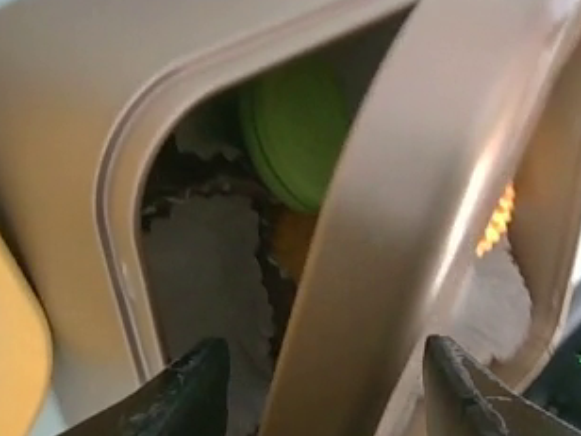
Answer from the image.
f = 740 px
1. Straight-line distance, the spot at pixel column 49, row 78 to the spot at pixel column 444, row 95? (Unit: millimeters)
approx 67 millimeters
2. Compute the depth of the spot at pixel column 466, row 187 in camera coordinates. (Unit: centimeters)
Roughly 10.5 centimeters.
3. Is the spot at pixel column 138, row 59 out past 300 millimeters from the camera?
Nope
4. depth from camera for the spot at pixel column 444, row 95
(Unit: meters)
Depth: 0.108 meters.
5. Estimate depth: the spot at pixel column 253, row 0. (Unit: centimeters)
I'd say 14.1 centimeters.
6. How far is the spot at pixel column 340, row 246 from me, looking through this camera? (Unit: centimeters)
About 11.0 centimeters.
